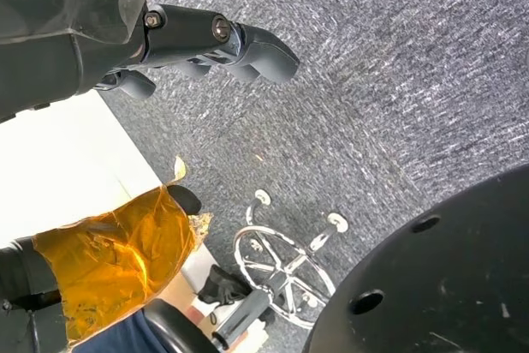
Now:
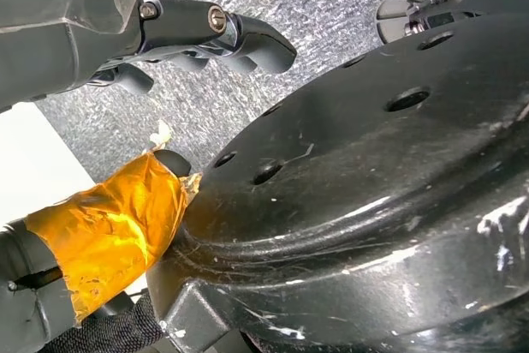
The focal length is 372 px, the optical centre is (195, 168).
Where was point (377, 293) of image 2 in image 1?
out of view
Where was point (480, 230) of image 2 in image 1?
out of view
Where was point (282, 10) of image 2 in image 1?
[402, 61]
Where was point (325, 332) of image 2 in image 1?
out of view
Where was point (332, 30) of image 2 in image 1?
[467, 77]
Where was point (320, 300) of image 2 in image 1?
out of view
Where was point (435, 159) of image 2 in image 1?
out of view
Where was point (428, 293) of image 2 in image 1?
out of view
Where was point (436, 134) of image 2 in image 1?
out of view
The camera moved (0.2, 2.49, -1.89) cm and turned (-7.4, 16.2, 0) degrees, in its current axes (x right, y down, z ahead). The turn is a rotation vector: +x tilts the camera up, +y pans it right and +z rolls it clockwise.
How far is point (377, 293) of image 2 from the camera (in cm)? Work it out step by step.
Same point in image 1: out of view, so can't triangulate
Depth ≈ 5.8 cm
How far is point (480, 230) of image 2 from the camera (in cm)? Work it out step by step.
Same point in image 1: out of view, so can't triangulate
Depth ≈ 5.2 cm
